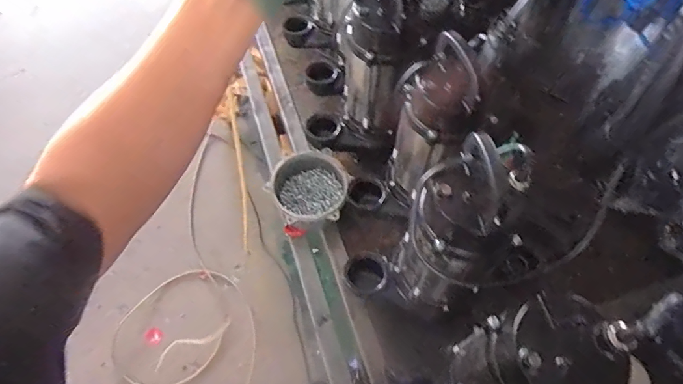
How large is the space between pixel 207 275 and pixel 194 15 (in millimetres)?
1460

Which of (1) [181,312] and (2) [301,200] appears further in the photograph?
(1) [181,312]

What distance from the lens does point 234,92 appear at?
1848 millimetres

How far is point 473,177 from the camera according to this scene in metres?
0.510

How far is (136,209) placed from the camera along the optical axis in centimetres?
40.4

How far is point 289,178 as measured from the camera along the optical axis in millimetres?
874

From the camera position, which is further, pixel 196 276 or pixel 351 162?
pixel 196 276

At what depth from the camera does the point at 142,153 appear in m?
0.373

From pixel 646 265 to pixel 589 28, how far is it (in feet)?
1.650

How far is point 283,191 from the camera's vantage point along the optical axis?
34.23 inches

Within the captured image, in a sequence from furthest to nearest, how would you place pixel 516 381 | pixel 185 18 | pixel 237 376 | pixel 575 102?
pixel 237 376, pixel 575 102, pixel 516 381, pixel 185 18

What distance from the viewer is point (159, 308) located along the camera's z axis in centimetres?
163.0

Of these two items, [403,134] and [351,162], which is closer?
[403,134]

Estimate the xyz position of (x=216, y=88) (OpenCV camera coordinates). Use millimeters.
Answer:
(-118, -98, 400)

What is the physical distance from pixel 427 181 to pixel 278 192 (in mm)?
423

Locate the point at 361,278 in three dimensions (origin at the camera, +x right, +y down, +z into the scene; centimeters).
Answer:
(3.4, 14.9, 72.3)

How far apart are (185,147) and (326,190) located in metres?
0.480

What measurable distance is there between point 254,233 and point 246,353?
1.475 feet

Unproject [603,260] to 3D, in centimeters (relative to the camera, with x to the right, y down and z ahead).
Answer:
(54.9, 14.4, 88.4)

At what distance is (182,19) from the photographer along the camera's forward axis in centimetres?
37.0

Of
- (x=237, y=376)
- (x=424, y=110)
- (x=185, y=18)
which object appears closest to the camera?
(x=185, y=18)

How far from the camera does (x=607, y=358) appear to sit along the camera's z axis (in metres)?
0.400

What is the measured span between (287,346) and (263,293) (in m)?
0.244
